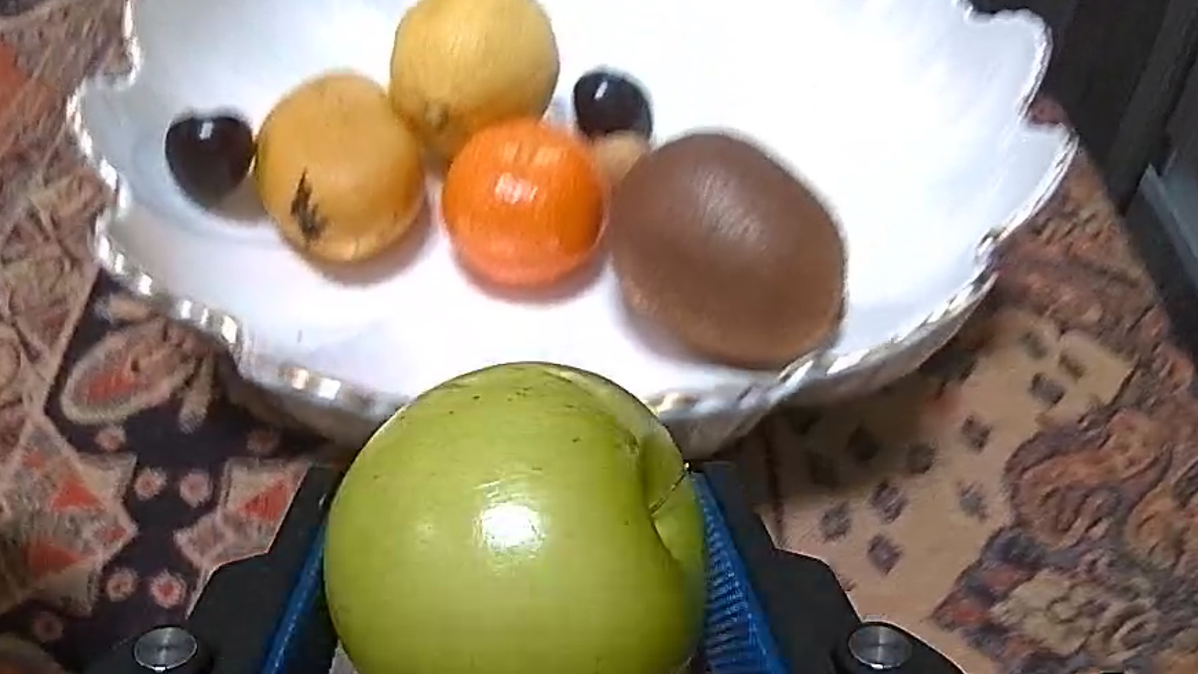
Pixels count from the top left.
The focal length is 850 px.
Compared with the lemon near [471, 55], which side edge of the frame is the kiwi near [723, 248] closer to, left or right?
Answer: right
To shift the view from the kiwi near [723, 248] toward the lemon near [471, 55], should the camera pan right or left?
Answer: left
Moving the lemon near [471, 55] and the green apple near [517, 534] only sideways so that one eclipses the other as seen from the camera, which does the eclipsing, the green apple near [517, 534] or the lemon near [471, 55]?
Answer: the green apple
